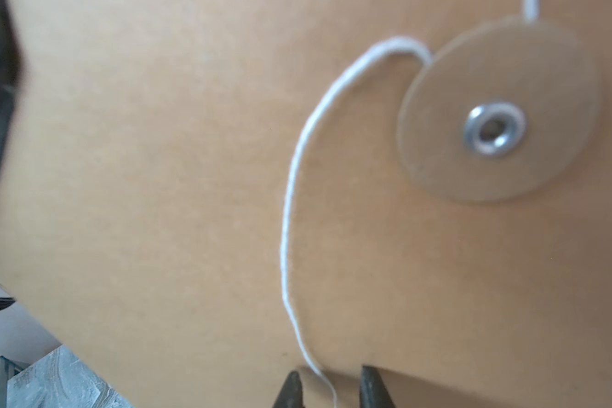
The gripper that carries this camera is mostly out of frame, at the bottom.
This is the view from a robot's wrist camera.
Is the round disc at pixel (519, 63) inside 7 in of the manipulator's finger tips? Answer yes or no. yes
